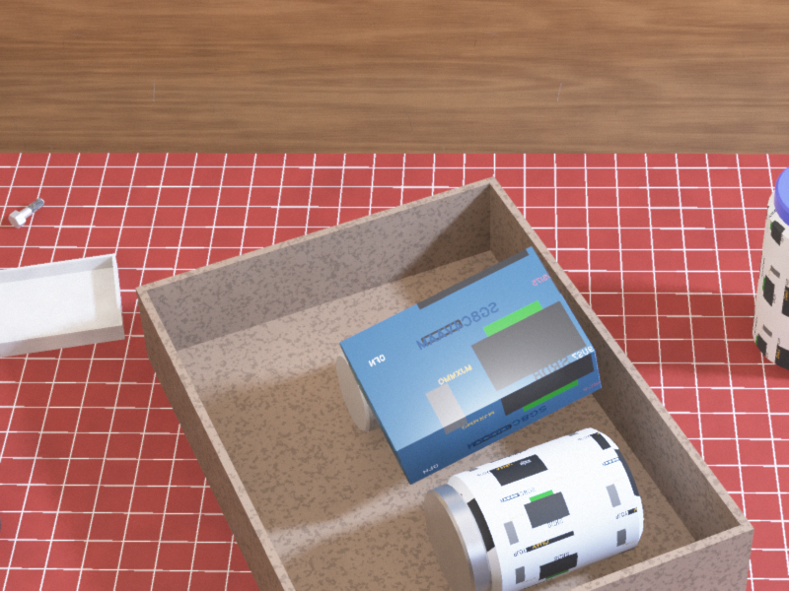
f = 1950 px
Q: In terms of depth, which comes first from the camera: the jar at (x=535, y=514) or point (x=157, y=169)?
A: the jar at (x=535, y=514)
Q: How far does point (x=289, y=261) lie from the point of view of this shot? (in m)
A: 1.52 metres
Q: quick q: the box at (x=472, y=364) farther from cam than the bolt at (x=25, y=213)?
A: nope
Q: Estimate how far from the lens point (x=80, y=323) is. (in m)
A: 1.56 metres
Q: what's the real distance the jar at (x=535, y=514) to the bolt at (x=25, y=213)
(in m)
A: 0.58 metres
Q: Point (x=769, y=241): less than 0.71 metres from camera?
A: nope
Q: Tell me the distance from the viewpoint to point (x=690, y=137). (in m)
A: 1.79 metres
